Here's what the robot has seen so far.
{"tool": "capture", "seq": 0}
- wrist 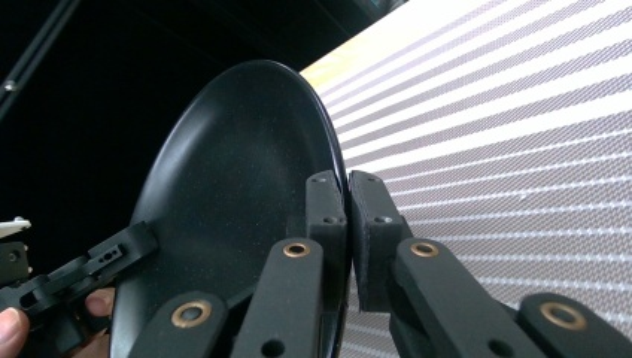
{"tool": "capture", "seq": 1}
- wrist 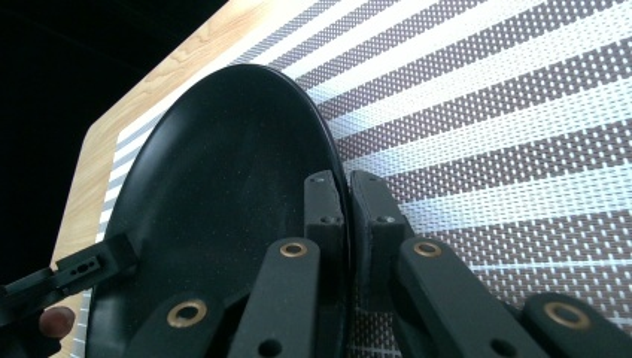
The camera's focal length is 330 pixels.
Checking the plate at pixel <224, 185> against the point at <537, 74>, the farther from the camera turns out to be the plate at pixel <224, 185>.
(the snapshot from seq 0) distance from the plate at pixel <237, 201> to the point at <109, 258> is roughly 3.9in
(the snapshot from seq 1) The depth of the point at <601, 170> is 3.3in.
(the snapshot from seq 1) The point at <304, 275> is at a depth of 2.5in.
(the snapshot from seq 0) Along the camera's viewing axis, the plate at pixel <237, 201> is 7.9in out.
